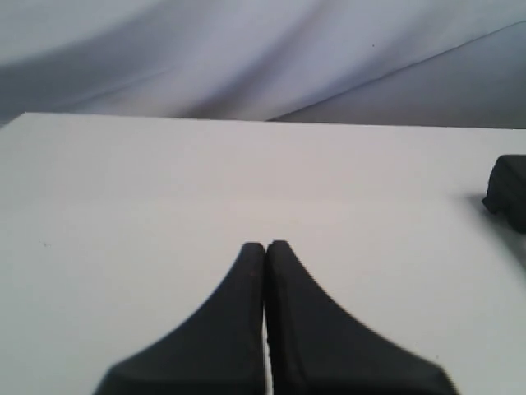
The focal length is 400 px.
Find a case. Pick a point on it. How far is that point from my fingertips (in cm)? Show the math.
Where the fingertips would meet: at (267, 287), depth ≈ 12.0 cm
Case: at (509, 189), depth ≈ 43.4 cm
Ahead = object depth - fingertip depth = 43.4 - 12.0 = 31.4 cm
Right of the fingertips ≈ 26.1 cm
Down from the fingertips ≈ -2.1 cm
Total distance = √(ahead² + right² + down²) = √(31.4² + 26.1² + (-2.1)²) = 40.9 cm
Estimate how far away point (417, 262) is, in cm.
40.0
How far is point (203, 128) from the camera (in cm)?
67.2
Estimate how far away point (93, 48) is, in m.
0.872
